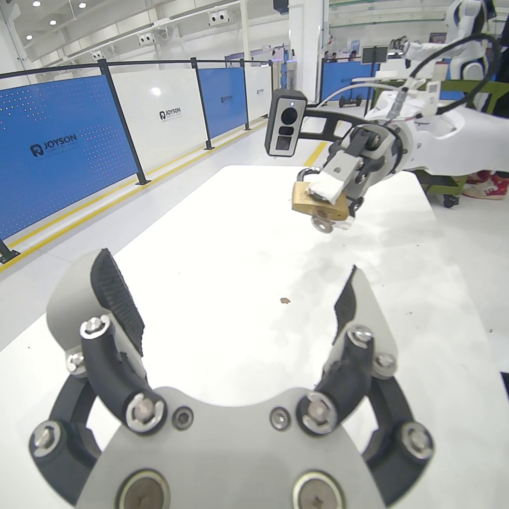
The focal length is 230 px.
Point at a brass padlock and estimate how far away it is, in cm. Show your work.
Pixel: (302, 202)
Edges: (292, 194), (348, 209)
Size in the image = √((348 − 292)² + (209 − 194)²) = 58 px
True size ≈ 4.5 cm
Distance from the camera = focal length × true size ÷ size in the image = 230 × 4.5 ÷ 58 = 17.8 cm
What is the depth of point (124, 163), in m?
2.434
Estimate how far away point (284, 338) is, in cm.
28.2
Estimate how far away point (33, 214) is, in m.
1.784
